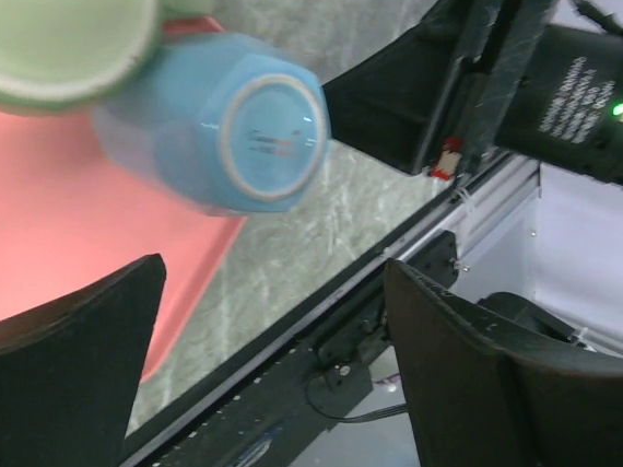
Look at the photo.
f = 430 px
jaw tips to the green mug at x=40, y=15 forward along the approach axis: 0.043 m
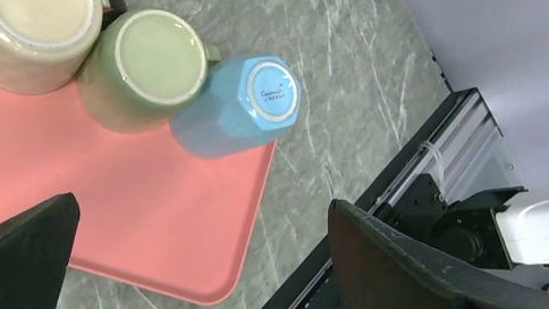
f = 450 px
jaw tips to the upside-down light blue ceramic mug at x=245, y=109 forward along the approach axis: 0.156 m
